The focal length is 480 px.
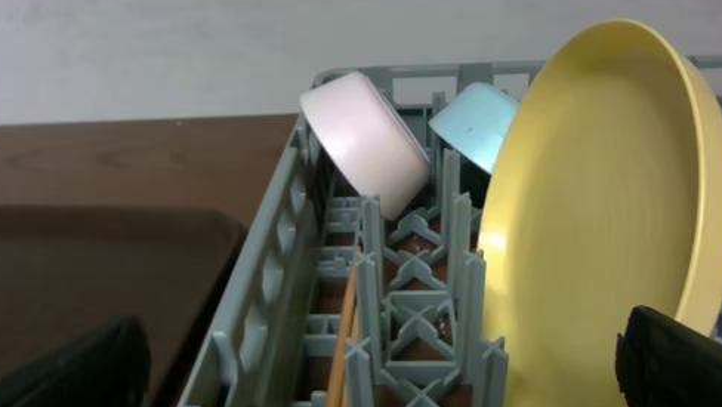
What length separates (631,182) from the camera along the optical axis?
0.203 meters

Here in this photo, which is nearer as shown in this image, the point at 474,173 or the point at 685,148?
the point at 685,148

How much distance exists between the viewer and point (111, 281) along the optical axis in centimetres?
36.8

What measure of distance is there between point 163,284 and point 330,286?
0.409 ft

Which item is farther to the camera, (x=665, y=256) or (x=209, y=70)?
(x=209, y=70)

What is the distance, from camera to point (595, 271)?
0.220 metres

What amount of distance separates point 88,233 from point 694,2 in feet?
2.201

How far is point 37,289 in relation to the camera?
366 millimetres

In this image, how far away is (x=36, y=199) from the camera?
18.84 inches

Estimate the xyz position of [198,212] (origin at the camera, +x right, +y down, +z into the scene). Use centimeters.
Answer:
(-14.0, 0.7, 42.1)

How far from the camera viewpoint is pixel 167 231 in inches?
16.38

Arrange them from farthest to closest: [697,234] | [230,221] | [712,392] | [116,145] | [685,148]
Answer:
1. [116,145]
2. [230,221]
3. [685,148]
4. [697,234]
5. [712,392]

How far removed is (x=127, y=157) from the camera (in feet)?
1.774

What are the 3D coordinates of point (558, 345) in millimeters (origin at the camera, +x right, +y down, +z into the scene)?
(97, 70, 237)

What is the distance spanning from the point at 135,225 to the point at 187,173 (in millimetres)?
93

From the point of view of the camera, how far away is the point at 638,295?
189 mm

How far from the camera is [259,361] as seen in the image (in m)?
0.227

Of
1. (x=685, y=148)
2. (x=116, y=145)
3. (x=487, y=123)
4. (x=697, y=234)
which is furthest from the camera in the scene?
(x=116, y=145)

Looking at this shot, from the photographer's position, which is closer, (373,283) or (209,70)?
(373,283)

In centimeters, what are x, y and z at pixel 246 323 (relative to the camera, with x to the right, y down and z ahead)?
(-5.0, 5.3, 21.7)

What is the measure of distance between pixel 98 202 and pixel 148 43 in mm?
217

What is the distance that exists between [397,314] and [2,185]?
0.449m

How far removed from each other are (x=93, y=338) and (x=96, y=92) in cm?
62.3
